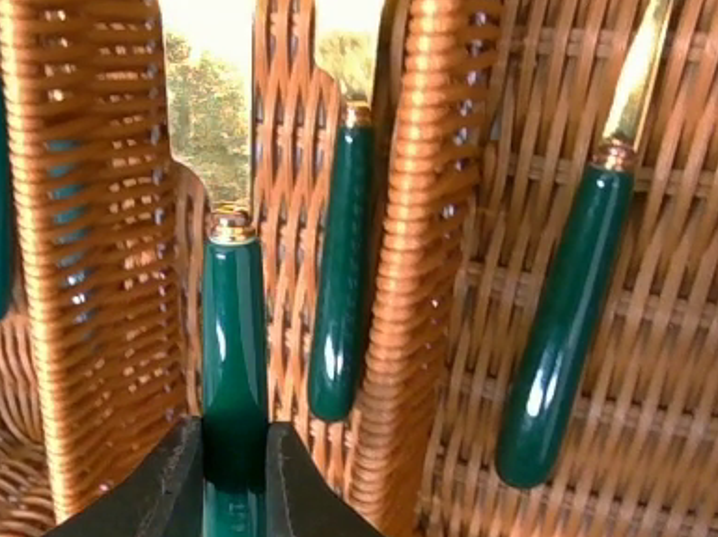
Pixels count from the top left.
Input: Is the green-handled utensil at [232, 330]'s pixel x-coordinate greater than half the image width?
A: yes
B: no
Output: B
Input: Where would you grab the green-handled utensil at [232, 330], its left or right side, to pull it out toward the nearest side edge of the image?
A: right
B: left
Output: B
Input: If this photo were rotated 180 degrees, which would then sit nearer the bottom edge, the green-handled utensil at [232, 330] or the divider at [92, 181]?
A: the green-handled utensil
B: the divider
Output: B
